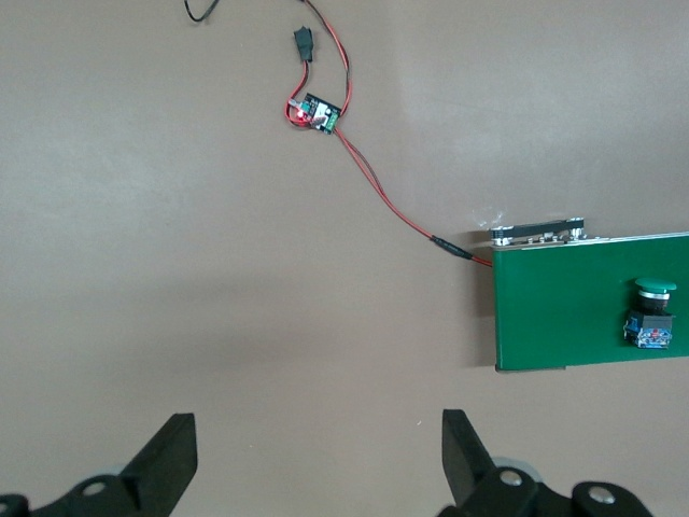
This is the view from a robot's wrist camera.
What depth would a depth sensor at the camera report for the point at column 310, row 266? 57.0 cm
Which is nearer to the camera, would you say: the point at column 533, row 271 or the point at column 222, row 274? the point at column 533, row 271
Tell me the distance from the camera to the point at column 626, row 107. 52.3 cm
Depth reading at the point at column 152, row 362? 60.1 cm
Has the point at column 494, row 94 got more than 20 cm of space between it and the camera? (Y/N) Y
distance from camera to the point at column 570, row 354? 50.3 cm
